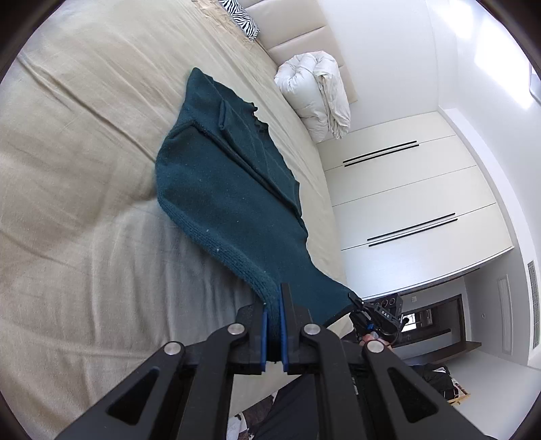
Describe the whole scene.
A wide-angle camera looks down at a bed with a wrinkled beige sheet, where a dark teal garment is spread out. A bundled white fabric item lies near the far edge, and white drawers stand beside the bed. Two upright blue gripper fingers and their black mechanism fill the bottom of the view.

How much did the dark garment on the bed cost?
The photo can't tell me that.

How far away does the dark teal knitted sweater @ [223, 190] sit from the point where this was shot in mm?
about 308 mm

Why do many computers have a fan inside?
The fan moves air over the hot parts to keep them from overheating.

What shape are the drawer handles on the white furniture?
They are long, thin, straight bars.

